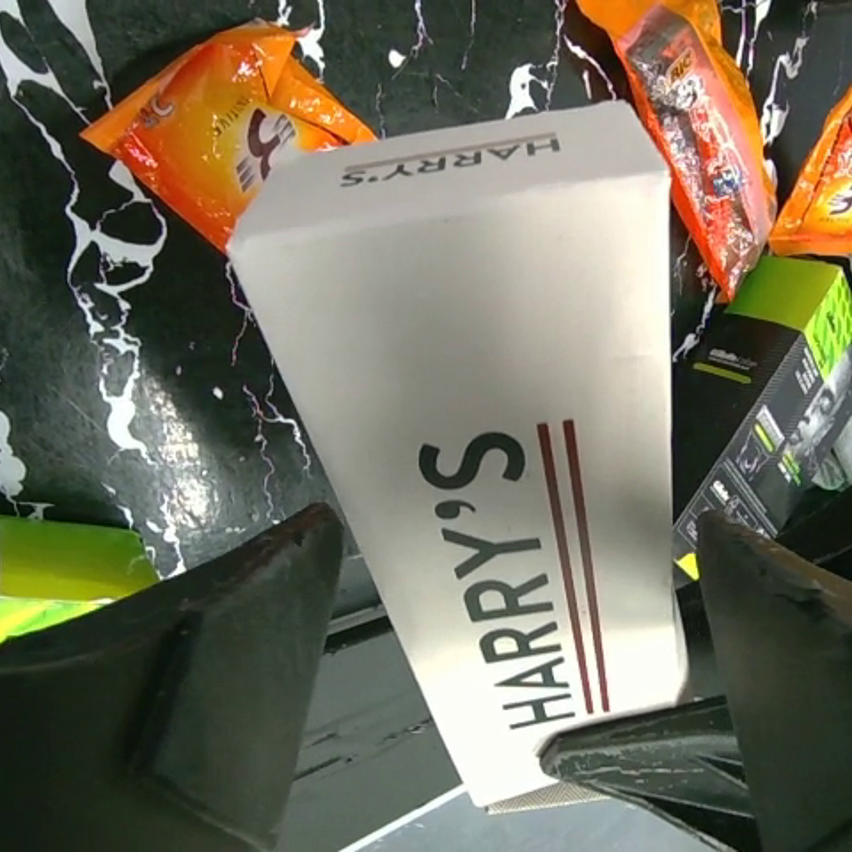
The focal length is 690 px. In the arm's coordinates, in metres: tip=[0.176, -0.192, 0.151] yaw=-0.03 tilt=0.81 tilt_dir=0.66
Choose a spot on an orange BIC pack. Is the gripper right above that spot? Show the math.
Orange BIC pack: at (235, 107)
Where the gripper would land: (522, 522)
Gap right in the image ≈ -0.012 m
Gap up in the image ≈ 0.086 m
Image right, in the arm's axes = (cos(yaw), sin(yaw)) = (cos(-0.03), sin(-0.03)) = (1.000, -0.030)
Image up, in the arm's axes = (-sin(yaw), cos(yaw)) = (0.030, 1.000)
Move = gap right × image right + gap up × image up = -0.012 × (1.000, -0.030) + 0.086 × (0.030, 1.000) = (-0.009, 0.086) m
New position = tip + move = (0.176, -0.192) + (-0.009, 0.086) = (0.167, -0.106) m
Distance to move = √((-0.009)² + 0.086²) = 0.086 m
Lined up (within 0.02 m)? 0.086 ≥ 0.02, so no
